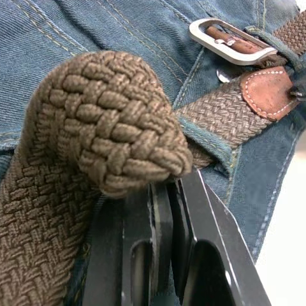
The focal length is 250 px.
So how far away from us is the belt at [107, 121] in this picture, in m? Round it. The belt at [107, 121] sits about 0.06 m away.
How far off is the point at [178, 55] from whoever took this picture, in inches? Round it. Depth: 6 in.
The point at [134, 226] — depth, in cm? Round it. I'd say 6 cm.
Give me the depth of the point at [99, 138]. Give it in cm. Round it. The point at [99, 138] sits about 6 cm away.
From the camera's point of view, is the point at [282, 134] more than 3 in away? yes
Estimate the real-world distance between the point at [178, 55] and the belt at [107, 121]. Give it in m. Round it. The distance is about 0.10 m.
